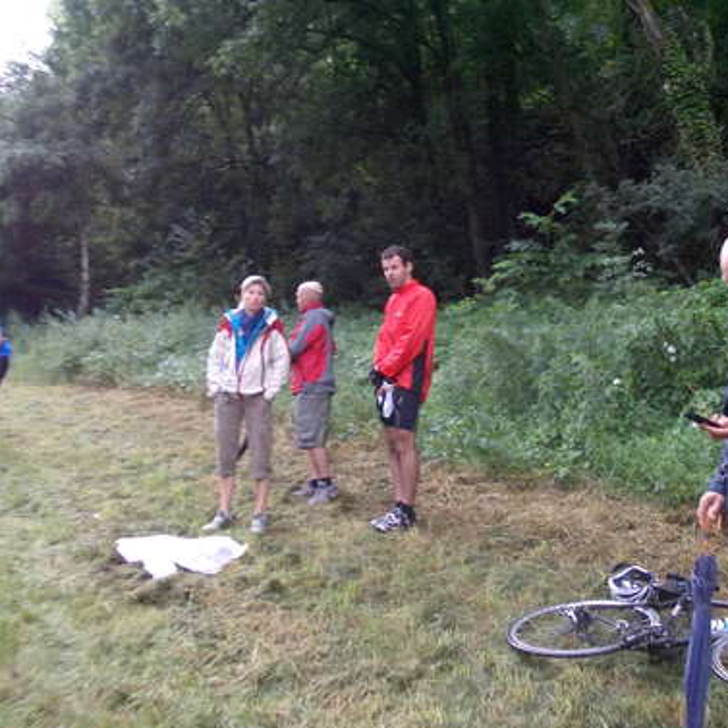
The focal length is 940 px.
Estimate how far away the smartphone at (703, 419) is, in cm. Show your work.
Opposite edges: (684, 413), (716, 426)
Real span across the view ≈ 9.4 cm
Span in pixels = √((716 - 684)² + (426 - 413)²) = 35 px
Distance from the camera = focal length × real span / span in pixels = 940 × 9.4 / 35 = 252.5 cm
